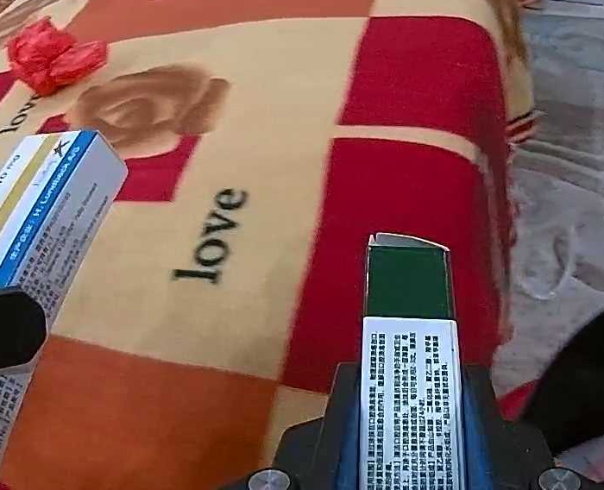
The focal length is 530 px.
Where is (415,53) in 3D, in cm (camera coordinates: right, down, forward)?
(6.7, -11.8, 30.8)

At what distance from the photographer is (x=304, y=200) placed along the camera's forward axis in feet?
0.817

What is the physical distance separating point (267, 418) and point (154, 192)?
14.7 cm

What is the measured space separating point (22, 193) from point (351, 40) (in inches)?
10.01

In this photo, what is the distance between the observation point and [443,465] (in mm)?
92

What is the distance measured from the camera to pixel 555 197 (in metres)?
0.812

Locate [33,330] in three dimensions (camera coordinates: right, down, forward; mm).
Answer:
(-65, 20, 115)

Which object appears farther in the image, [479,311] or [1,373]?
[479,311]

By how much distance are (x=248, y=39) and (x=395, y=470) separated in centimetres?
33.9

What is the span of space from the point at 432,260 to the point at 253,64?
0.258 m

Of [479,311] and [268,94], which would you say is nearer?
[479,311]

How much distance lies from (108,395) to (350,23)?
11.07 inches

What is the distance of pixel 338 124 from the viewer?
0.912 ft

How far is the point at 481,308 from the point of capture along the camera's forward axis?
22.0 cm

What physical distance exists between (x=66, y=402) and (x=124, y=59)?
11.30 inches

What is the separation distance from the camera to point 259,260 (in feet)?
0.764

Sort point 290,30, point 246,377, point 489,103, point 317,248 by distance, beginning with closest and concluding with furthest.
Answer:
point 246,377 → point 317,248 → point 489,103 → point 290,30

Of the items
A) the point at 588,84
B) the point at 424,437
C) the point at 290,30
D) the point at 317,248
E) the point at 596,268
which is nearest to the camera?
the point at 424,437

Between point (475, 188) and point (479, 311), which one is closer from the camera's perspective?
point (479, 311)

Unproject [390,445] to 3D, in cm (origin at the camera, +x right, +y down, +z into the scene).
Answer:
(1.6, 3.8, 9.6)

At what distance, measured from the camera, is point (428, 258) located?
0.405 ft

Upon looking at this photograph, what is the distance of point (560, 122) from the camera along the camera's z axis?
0.918m

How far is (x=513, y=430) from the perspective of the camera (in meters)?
0.087
